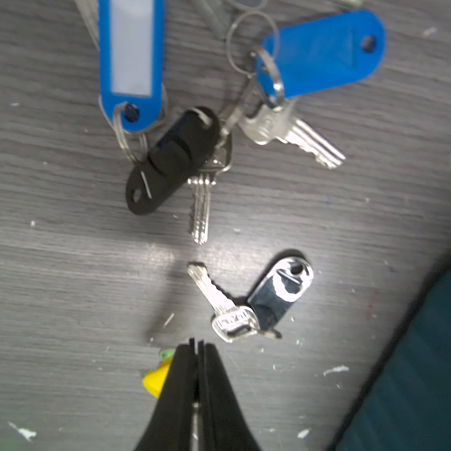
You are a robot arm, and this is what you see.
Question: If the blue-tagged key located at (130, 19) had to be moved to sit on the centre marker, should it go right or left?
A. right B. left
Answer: A. right

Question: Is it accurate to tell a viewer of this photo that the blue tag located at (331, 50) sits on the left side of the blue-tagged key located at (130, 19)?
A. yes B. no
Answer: B. no

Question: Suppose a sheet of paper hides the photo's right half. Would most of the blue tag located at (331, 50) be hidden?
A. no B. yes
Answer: B. yes

